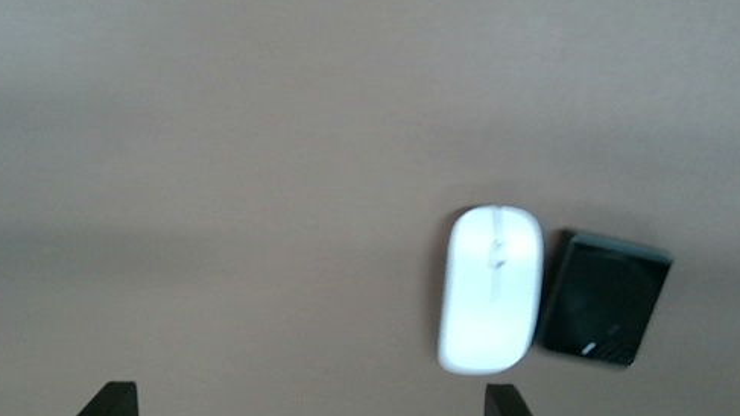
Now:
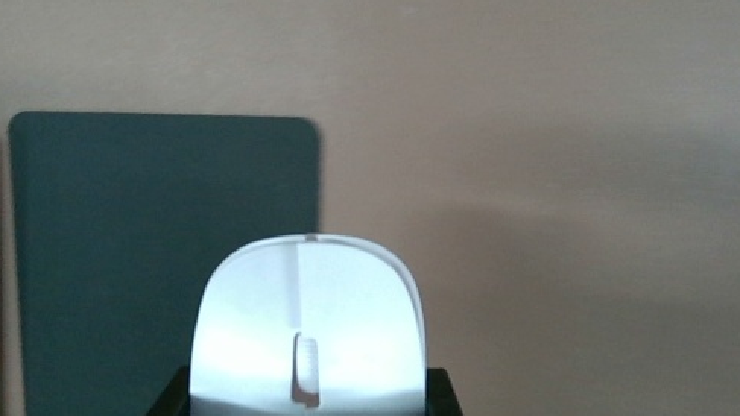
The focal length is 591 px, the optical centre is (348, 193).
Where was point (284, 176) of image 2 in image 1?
out of view
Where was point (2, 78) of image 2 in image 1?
out of view
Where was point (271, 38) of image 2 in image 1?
out of view
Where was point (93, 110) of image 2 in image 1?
out of view
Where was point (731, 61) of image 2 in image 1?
out of view
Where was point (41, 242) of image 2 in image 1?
out of view
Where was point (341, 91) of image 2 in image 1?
out of view
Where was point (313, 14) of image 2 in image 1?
out of view
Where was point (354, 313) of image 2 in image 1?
out of view
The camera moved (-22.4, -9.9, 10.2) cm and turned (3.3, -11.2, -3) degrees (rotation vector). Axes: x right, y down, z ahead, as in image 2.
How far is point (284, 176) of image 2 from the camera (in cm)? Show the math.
Match in image 1: out of view, so can't triangulate
Depth by eye ≈ 28.0 cm
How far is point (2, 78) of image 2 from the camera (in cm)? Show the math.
Match in image 1: out of view, so can't triangulate
Depth by eye ≈ 29.2 cm
